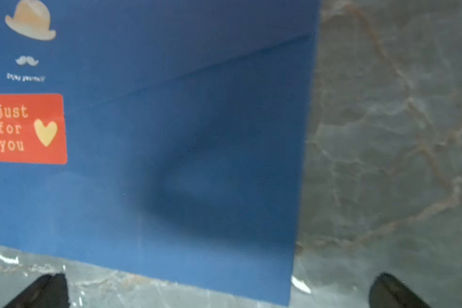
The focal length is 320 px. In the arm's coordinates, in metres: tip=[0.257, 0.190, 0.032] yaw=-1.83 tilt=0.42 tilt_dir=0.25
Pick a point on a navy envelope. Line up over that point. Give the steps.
Navy envelope: pixel (177, 59)
Spot straight below the gripper: (234, 246)
Error right in the image ≈ -0.022 m
Error up in the image ≈ 0.066 m
Image right, in the arm's axes = (cos(yaw), sin(yaw)) = (cos(-1.83), sin(-1.83)) = (-0.256, -0.967)
Image up, in the arm's axes = (-sin(yaw), cos(yaw)) = (0.967, -0.256)
Move = error right · image right + error up · image up = -0.022 · (-0.256, -0.967) + 0.066 · (0.967, -0.256) = (0.069, 0.004) m
Goal = tip + move = (0.257, 0.190) + (0.069, 0.004) = (0.326, 0.194) m
Distance to move = √(0.069² + 0.004²) = 0.069 m
Lined up before the move (within 0.02 m)? 0.069 ≥ 0.02, so no
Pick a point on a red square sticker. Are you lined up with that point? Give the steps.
Red square sticker: pixel (26, 118)
Spot straight below the gripper: (234, 246)
Error right in the image ≈ -0.088 m
Error up in the image ≈ 0.043 m
Image right, in the arm's axes = (cos(yaw), sin(yaw)) = (cos(-1.83), sin(-1.83)) = (-0.256, -0.967)
Image up, in the arm's axes = (-sin(yaw), cos(yaw)) = (0.967, -0.256)
Move = error right · image right + error up · image up = -0.088 · (-0.256, -0.967) + 0.043 · (0.967, -0.256) = (0.064, 0.074) m
Goal = tip + move = (0.257, 0.190) + (0.064, 0.074) = (0.321, 0.264) m
Distance to move = √(0.064² + 0.074²) = 0.098 m
Lined up (within 0.02 m)? 0.098 ≥ 0.02, so no
